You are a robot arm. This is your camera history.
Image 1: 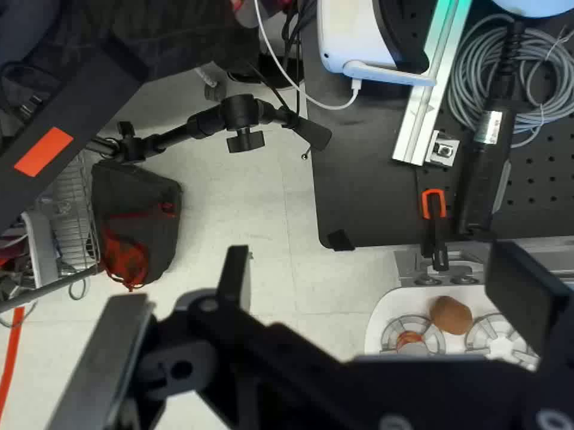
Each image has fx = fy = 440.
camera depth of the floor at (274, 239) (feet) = 5
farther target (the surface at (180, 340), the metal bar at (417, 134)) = metal bar at (417, 134)
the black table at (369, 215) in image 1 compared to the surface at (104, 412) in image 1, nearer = surface at (104, 412) in image 1
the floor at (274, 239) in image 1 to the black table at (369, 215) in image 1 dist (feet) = 3
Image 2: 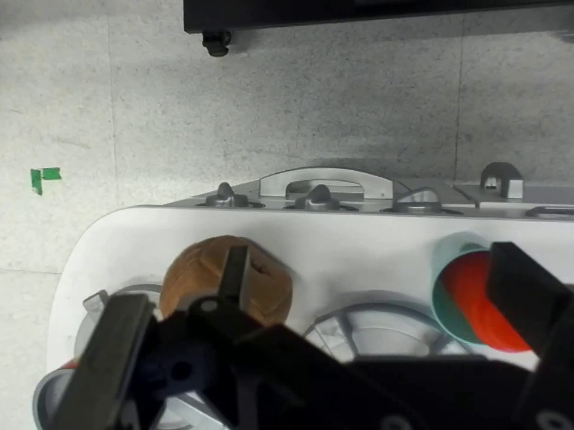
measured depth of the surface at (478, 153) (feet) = 2
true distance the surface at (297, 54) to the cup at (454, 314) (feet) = 2
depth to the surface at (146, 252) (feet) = 1
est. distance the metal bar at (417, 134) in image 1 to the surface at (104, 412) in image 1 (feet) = 2
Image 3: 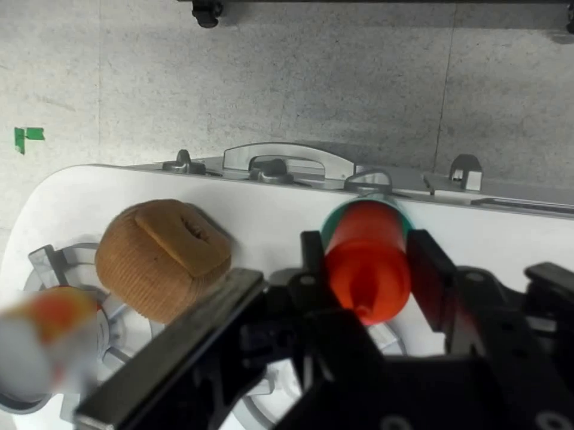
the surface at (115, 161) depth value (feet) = 3
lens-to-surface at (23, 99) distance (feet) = 3
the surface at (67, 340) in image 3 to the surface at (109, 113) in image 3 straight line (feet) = 2
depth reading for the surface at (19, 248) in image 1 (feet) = 4
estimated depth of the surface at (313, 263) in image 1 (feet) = 5
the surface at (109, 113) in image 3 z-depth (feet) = 3
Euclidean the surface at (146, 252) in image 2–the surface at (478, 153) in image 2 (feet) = 2
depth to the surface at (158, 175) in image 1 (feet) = 5
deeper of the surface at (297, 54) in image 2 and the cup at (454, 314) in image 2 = surface at (297, 54) in image 2
